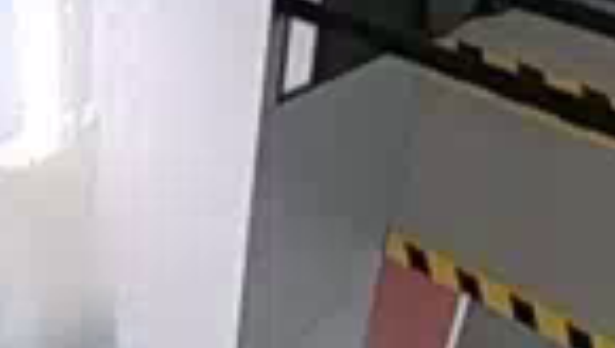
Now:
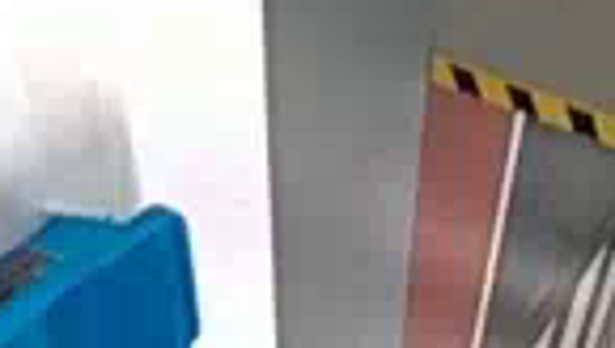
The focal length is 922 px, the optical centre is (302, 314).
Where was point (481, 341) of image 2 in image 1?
out of view
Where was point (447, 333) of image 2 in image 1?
out of view
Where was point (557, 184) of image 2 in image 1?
out of view
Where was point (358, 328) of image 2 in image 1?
out of view
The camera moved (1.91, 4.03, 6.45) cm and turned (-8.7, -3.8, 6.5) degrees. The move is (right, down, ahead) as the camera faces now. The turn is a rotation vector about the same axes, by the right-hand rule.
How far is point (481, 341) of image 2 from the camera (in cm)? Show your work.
Match in image 1: out of view, so can't triangulate
Depth by eye ~ 467.2 cm
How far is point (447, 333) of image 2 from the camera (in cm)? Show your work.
Match in image 1: out of view, so can't triangulate
Depth by eye ~ 413.2 cm
